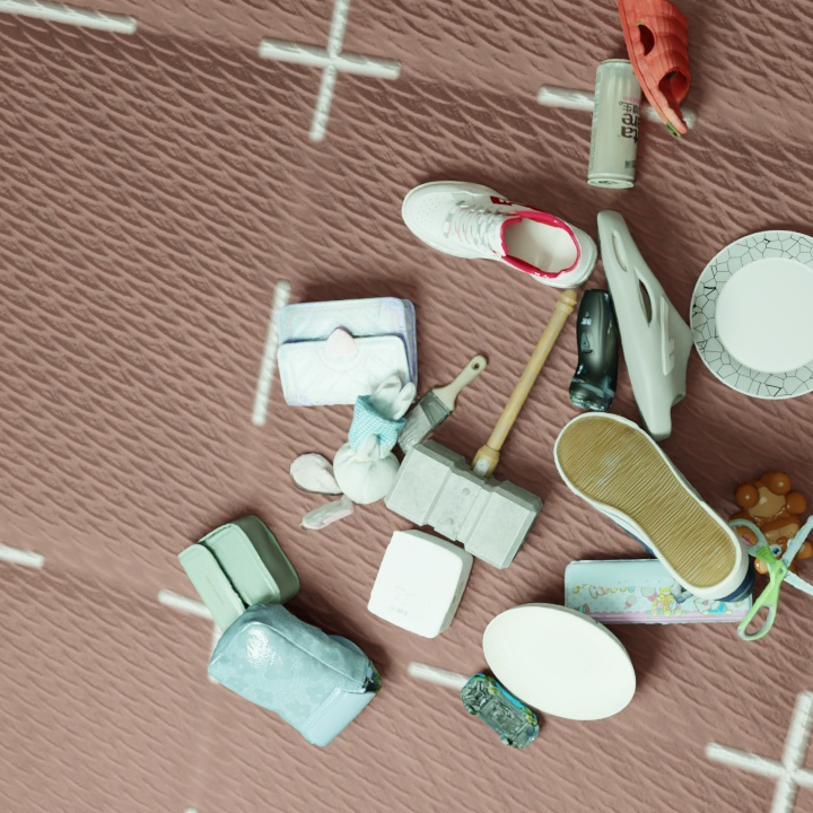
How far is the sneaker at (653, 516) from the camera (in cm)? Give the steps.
Edge pixels: (567, 423), (751, 583)
Actual size across the line of sight ≈ 27.1 cm
Size in the image = √((751 - 567)² + (583 - 423)²) = 244 px
Focal length ≈ 1040 px
Depth = focal length × actual size / size in the image = 1040 × 27.1 / 244 = 115.5 cm
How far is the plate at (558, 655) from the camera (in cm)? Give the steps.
Edge pixels: (486, 625), (632, 698)
Actual size across the line of sight ≈ 18.8 cm
Size in the image = √((632 - 486)² + (698 - 625)²) = 163 px
Depth = focal length × actual size / size in the image = 1040 × 18.8 / 163 = 120.0 cm
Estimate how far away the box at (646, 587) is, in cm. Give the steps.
Edge pixels: (564, 595), (750, 595)
Actual size across the line of sight ≈ 21.5 cm
Size in the image = 750 - 564 = 186 px
Depth = focal length × actual size / size in the image = 1040 × 21.5 / 186 = 120.2 cm
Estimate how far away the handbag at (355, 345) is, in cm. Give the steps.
Edge pixels: (276, 352), (417, 352)
Actual size across the line of sight ≈ 16.8 cm
Size in the image = 417 - 276 = 141 px
Depth = focal length × actual size / size in the image = 1040 × 16.8 / 141 = 123.9 cm
